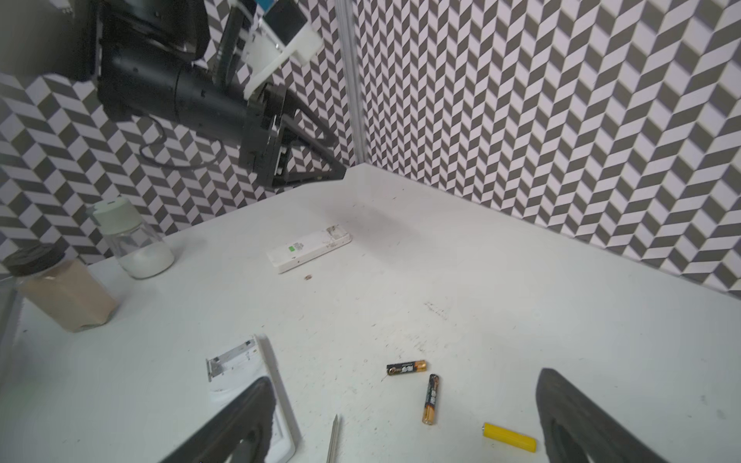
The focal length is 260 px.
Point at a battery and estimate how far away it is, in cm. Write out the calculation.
Position in the image: (407, 367)
Edge pixels: (386, 370), (426, 365)
Size in pixels = sqrt((426 - 386)^2 + (370 - 365)^2) = 40 px
Physical size: about 4.4 cm
Depth = focal length * physical size / size in pixels = 260 * 4.4 / 40 = 28.6 cm
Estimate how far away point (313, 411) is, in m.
0.257
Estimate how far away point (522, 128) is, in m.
0.467
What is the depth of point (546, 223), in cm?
50.3
